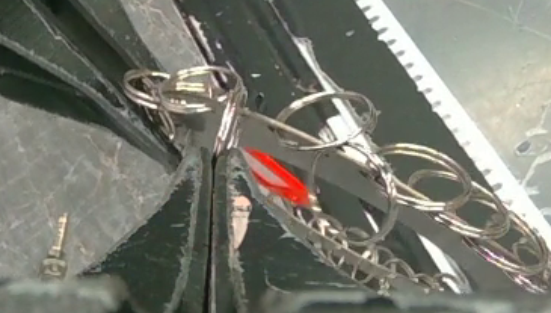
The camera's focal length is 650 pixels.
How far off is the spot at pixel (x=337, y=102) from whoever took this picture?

about 17.8 inches

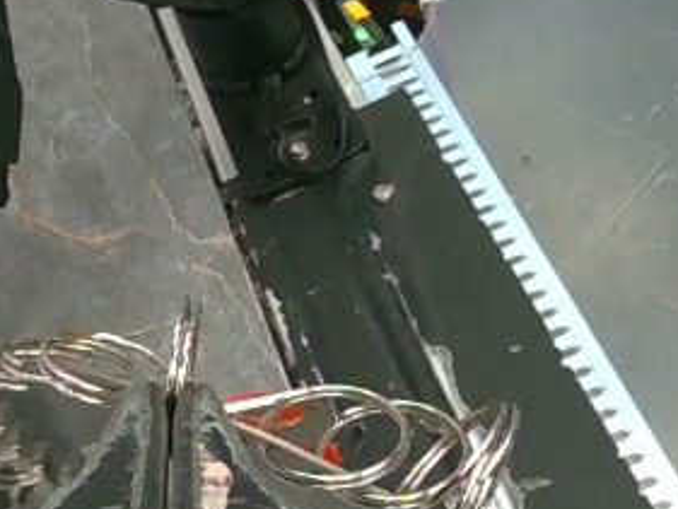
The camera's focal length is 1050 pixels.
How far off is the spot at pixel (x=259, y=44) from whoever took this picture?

about 21.8 inches

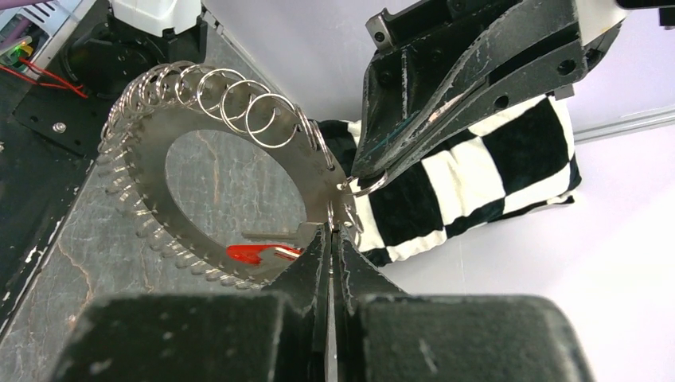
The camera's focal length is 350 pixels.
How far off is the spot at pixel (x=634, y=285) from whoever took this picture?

about 26.3 inches

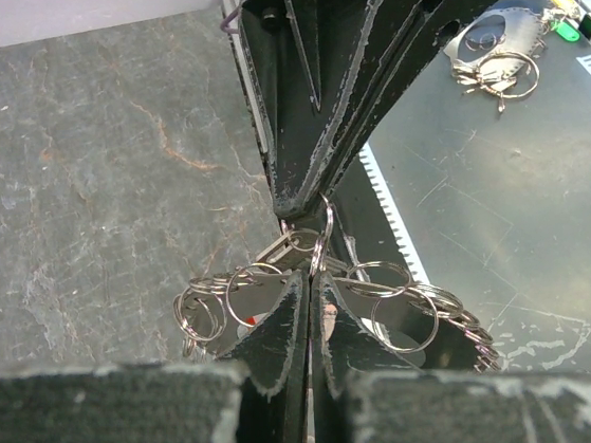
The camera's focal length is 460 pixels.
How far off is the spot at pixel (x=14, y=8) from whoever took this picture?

about 28.7 inches

